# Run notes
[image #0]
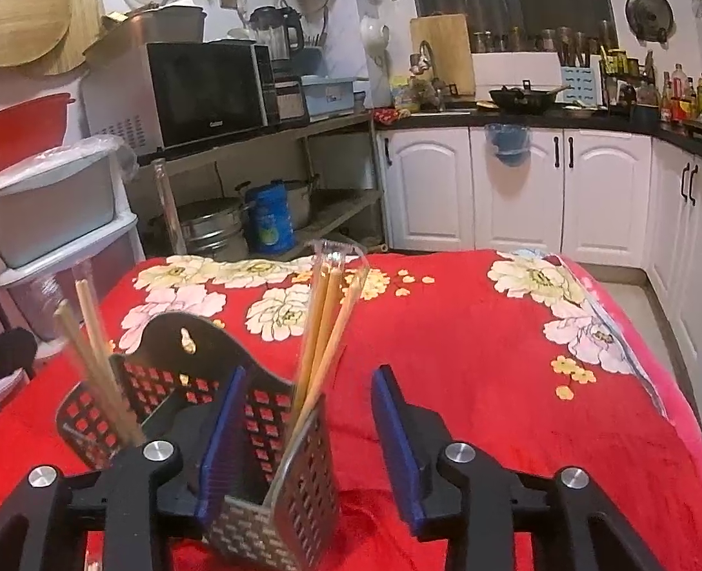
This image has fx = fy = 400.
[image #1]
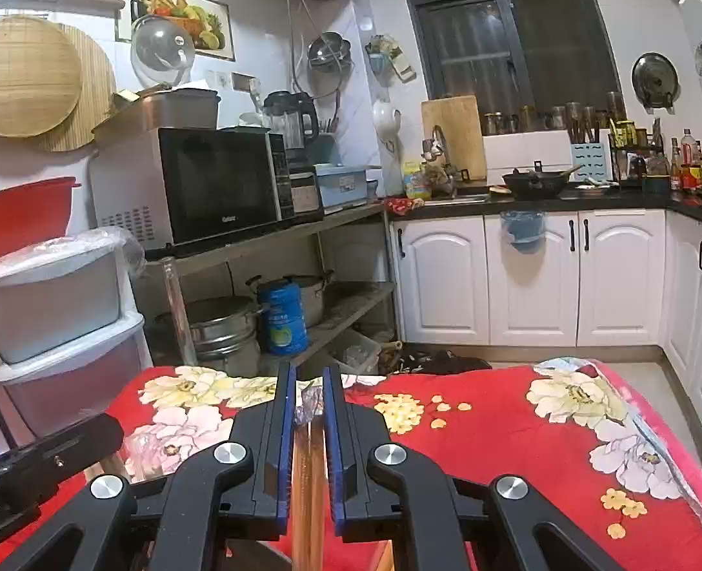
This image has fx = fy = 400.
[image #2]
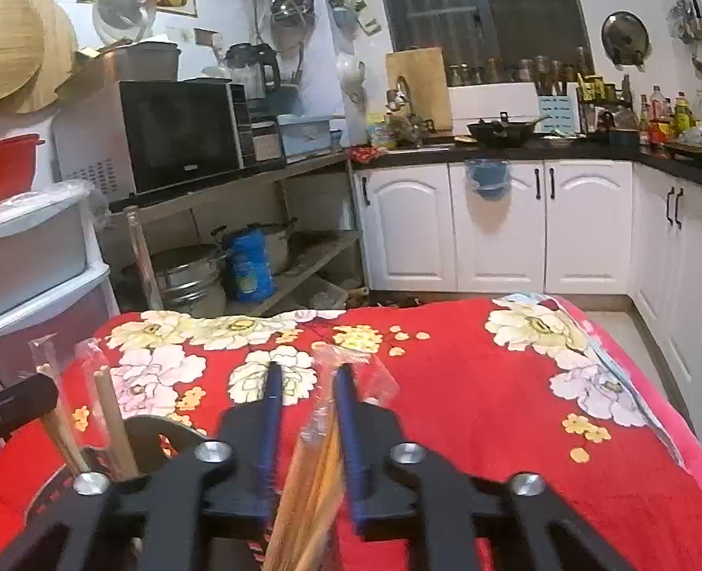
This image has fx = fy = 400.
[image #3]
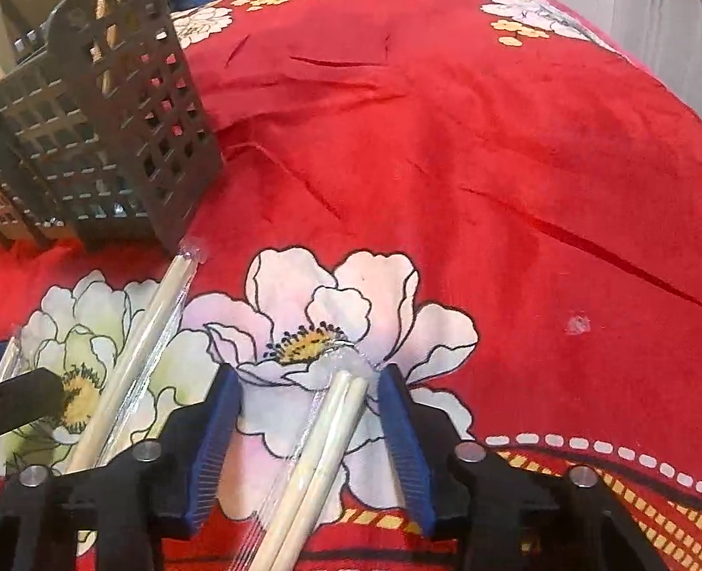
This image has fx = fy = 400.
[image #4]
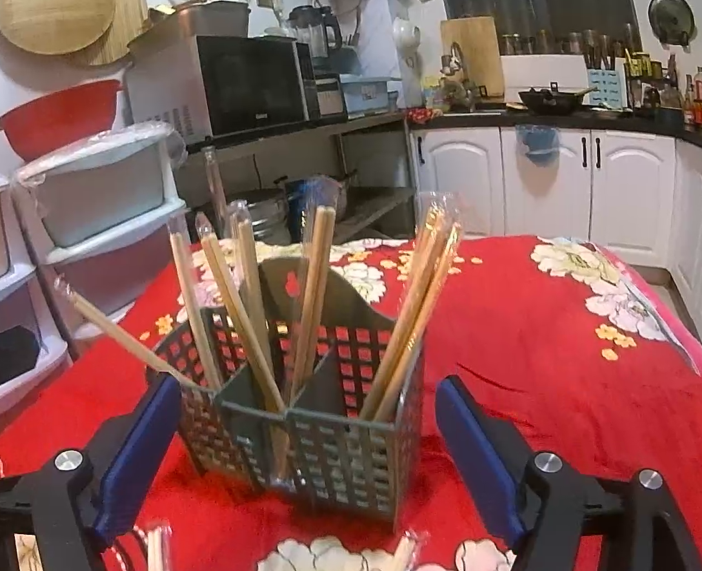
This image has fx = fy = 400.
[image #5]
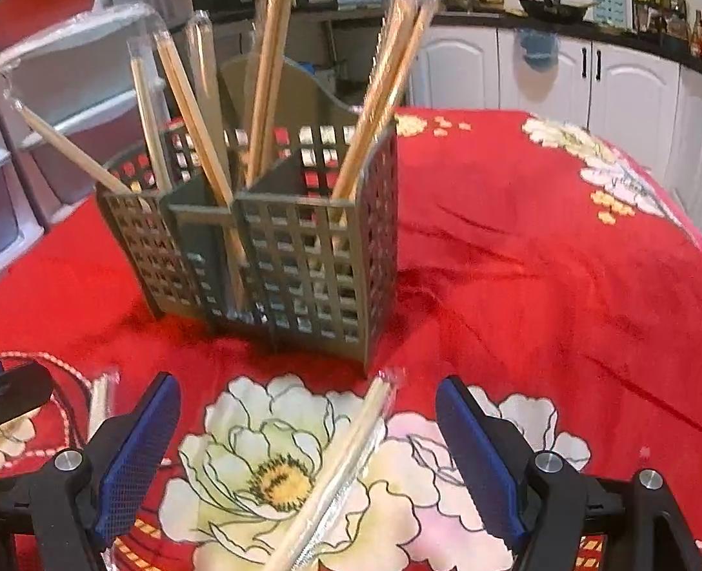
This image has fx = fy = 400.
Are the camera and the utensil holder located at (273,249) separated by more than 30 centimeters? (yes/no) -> no
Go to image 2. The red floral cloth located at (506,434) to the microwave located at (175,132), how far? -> ~88.6 centimeters
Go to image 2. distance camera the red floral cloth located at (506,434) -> ~32.8 centimeters
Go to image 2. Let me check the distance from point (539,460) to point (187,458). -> ~31.7 centimeters
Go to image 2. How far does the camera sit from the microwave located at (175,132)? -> ~81.4 centimeters
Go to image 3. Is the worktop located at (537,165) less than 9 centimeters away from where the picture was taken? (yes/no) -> no
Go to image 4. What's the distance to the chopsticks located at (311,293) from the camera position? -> ~21.6 centimeters
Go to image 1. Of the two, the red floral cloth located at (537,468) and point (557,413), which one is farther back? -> point (557,413)
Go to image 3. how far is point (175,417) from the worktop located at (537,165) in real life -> ~16.9 centimeters
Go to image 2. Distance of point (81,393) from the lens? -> ~44.1 centimeters
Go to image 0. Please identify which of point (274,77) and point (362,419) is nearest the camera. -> point (362,419)
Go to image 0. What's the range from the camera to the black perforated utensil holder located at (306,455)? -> ~18.6 centimeters
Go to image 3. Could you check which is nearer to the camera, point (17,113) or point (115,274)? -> point (17,113)
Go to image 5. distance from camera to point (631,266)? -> ~25.3 centimeters
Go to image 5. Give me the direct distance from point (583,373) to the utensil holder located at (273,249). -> ~18.6 centimeters
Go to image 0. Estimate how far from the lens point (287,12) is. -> ~108.7 centimeters
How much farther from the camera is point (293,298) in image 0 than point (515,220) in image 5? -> 20.7 centimeters
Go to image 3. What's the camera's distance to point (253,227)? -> ~16.4 centimeters
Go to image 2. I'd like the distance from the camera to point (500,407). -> ~36.3 centimeters
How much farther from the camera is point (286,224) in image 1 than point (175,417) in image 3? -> 104.4 centimeters
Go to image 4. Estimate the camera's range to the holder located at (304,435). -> ~21.5 centimeters
